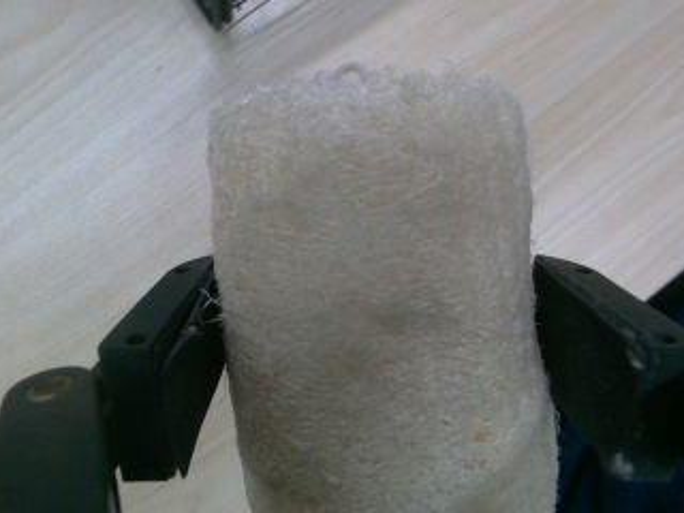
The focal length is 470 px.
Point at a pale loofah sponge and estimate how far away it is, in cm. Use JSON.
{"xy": [368, 172], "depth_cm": 6.9}
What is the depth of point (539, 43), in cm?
19.8
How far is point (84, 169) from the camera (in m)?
0.17
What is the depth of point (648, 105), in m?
0.21
